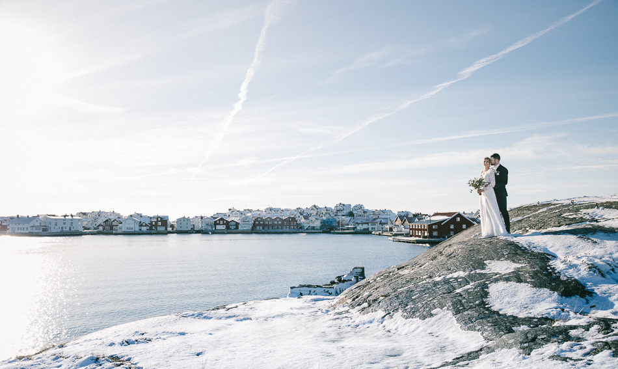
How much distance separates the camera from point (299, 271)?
49688 mm

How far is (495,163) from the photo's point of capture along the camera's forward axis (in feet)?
43.6

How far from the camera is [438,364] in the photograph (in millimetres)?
6414

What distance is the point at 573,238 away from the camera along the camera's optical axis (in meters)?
10.5

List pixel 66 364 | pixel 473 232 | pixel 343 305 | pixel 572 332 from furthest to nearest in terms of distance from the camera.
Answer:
1. pixel 473 232
2. pixel 343 305
3. pixel 66 364
4. pixel 572 332

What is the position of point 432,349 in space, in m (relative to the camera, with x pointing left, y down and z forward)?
(-2.48, 3.32, 7.20)

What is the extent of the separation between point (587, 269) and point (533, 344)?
3959mm

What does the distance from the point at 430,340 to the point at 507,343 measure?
166 cm

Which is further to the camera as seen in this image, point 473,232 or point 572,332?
point 473,232

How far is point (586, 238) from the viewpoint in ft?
34.0

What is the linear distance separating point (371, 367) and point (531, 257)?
6.21 m

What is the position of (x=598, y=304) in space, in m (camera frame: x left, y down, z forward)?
(-6.12, 2.54, 7.55)

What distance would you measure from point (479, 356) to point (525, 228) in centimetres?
901

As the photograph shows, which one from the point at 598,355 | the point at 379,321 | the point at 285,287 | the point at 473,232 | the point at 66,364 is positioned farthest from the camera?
the point at 285,287

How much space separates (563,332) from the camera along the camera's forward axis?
643 centimetres

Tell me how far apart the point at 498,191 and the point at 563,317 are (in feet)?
21.9

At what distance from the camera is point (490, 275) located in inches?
379

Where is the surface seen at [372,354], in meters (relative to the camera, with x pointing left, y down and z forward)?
(-1.27, 3.40, 7.18)

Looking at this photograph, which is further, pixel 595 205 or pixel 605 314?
pixel 595 205

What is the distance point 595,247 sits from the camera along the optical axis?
9.84 meters

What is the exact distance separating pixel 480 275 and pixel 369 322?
332 centimetres

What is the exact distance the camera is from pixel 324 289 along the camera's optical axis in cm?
2100

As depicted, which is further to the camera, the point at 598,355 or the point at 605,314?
the point at 605,314
